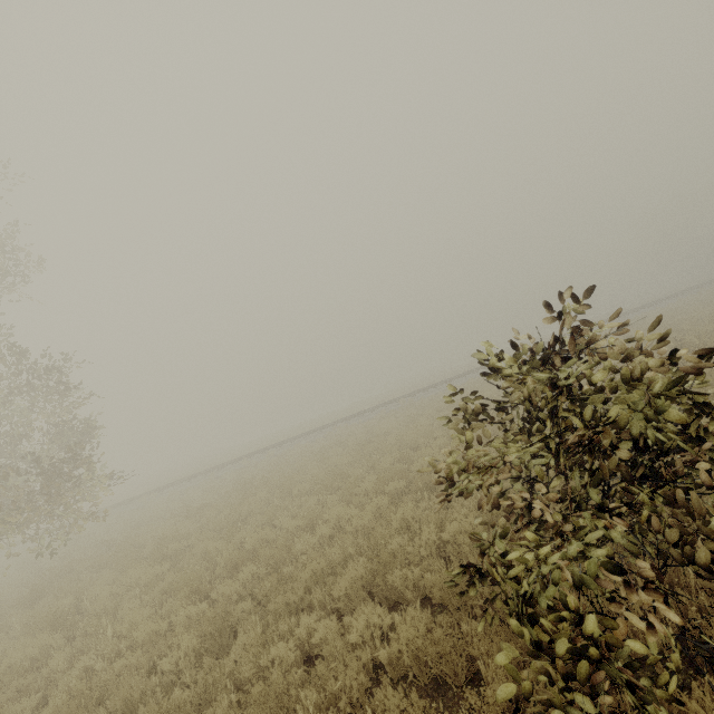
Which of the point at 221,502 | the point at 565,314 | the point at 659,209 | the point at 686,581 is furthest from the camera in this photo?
the point at 659,209

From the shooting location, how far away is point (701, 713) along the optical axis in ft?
6.91

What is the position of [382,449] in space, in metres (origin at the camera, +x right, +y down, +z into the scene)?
(0.95, 3.50, 13.57)

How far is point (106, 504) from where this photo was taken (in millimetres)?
32562

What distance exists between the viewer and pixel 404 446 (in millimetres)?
13000

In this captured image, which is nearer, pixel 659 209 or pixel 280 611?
pixel 280 611

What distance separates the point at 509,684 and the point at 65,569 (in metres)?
16.2

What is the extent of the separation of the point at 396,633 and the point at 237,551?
5.25 metres

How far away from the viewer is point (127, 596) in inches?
325

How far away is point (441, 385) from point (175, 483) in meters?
20.8

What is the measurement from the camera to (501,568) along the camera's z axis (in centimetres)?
250

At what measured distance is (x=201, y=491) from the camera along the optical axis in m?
20.5

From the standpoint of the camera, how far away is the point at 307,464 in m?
15.8

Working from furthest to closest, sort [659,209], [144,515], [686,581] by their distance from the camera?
[659,209], [144,515], [686,581]

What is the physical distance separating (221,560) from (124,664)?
8.79 feet

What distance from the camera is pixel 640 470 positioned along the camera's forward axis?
251cm

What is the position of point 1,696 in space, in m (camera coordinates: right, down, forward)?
(-5.43, 5.19, 5.45)

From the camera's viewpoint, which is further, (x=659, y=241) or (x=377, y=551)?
(x=659, y=241)

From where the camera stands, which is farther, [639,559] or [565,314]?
[639,559]

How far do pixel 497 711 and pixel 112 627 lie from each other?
7.74m
